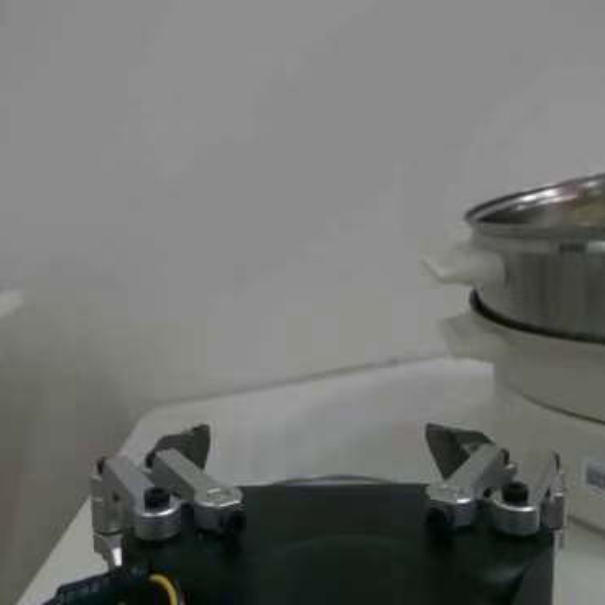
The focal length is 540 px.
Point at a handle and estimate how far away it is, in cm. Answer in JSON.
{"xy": [467, 265], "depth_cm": 38.5}
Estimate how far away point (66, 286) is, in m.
0.74
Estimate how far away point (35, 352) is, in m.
0.77
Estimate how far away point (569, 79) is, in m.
0.65
